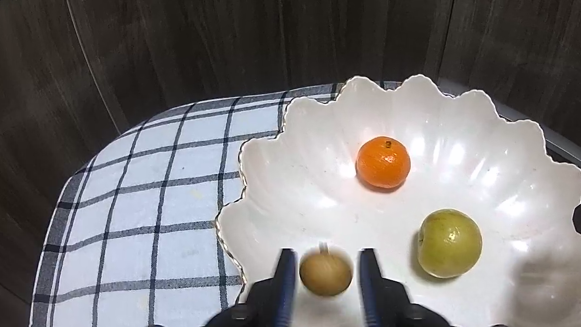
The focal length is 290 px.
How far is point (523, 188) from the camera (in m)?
0.23
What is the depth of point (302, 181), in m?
0.24
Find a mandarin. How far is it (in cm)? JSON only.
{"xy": [382, 158], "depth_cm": 23.4}
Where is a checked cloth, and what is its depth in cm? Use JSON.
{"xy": [133, 255], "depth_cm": 20.7}
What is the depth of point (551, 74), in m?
0.35
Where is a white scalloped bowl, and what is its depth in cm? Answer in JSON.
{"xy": [477, 163], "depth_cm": 25.5}
